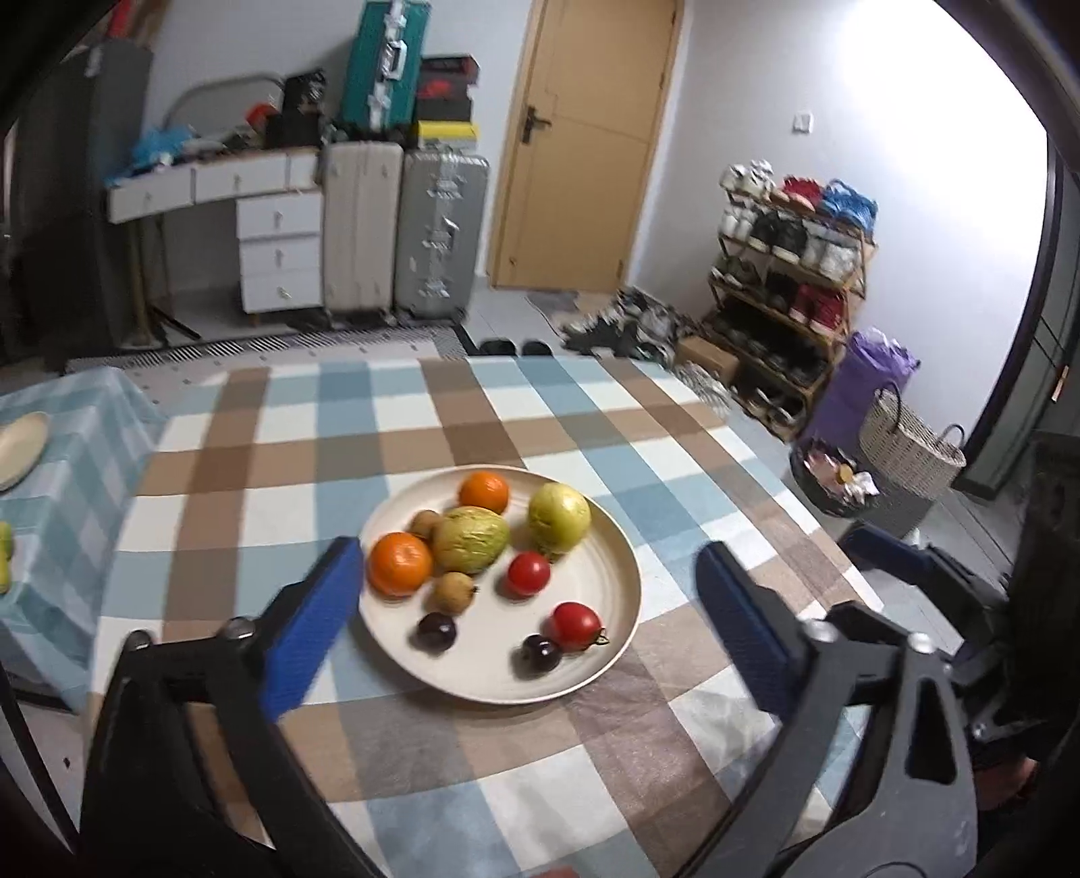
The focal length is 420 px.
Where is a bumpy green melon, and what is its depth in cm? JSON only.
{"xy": [471, 539], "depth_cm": 25.8}
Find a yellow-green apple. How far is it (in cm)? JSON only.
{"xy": [559, 517], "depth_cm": 28.7}
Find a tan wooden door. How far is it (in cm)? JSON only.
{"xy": [588, 136], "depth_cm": 192.1}
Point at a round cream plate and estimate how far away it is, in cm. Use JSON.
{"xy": [595, 595], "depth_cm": 28.2}
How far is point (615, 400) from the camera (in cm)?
53.0
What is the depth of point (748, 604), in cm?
7.9
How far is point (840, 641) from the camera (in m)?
0.058
